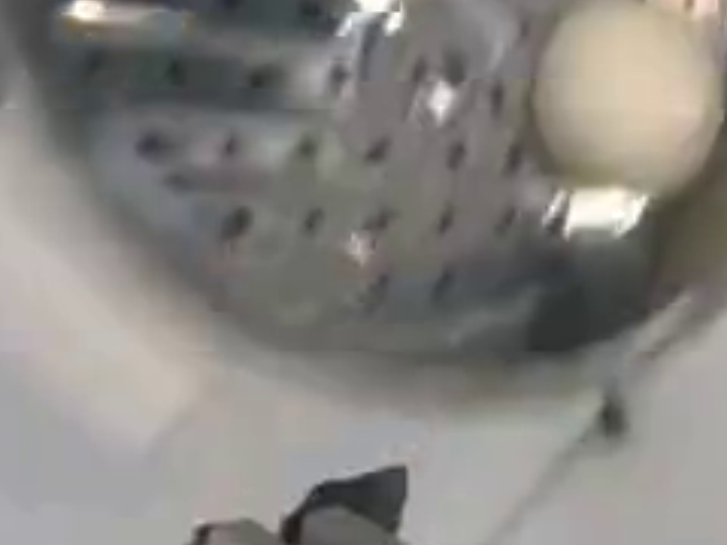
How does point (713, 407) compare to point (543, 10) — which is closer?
point (543, 10)

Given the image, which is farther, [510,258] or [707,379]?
[707,379]

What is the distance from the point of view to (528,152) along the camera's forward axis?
35.8cm

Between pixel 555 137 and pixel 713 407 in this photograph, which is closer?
pixel 555 137

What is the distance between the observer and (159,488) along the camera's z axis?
478 mm

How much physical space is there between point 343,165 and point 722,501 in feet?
1.336

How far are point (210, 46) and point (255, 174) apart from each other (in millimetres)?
41

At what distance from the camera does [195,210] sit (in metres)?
0.316

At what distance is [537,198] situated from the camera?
1.188ft

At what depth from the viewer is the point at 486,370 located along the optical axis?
29.1 centimetres

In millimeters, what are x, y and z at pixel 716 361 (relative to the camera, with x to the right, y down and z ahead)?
(221, 57, 593)

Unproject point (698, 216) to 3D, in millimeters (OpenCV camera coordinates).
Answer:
(117, -20, 332)

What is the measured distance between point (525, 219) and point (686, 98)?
0.240ft

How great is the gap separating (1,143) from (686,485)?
1.579 ft

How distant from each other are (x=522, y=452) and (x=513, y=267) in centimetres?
22.9

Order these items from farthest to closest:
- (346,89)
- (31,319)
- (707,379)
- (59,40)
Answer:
(707,379) > (346,89) > (59,40) > (31,319)

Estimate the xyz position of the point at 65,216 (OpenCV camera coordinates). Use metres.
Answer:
(-0.068, -0.013, 0.250)

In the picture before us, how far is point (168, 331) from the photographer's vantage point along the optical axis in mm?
268

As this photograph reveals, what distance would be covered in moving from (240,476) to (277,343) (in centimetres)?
23.3

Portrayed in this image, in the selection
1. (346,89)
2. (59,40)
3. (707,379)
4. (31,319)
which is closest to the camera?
(31,319)

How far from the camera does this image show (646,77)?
1.080 feet

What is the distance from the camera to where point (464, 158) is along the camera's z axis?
13.76 inches

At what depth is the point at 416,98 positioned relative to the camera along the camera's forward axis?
0.340 metres
